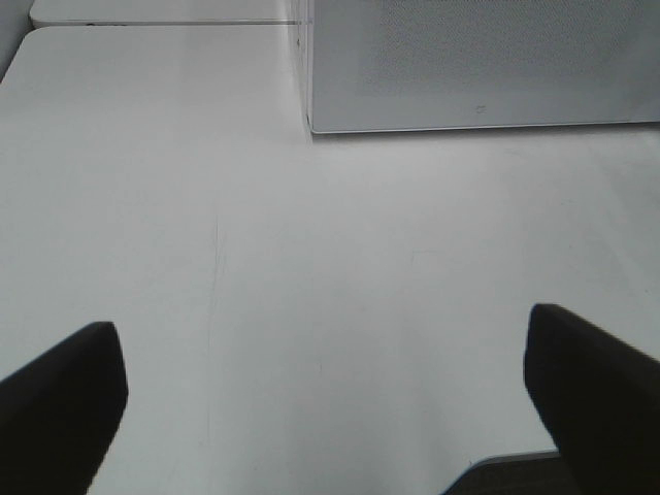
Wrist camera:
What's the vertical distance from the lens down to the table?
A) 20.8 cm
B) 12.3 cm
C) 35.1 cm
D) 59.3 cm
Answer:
C
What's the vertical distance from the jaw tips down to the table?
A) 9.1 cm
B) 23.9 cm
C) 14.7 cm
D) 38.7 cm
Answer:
B
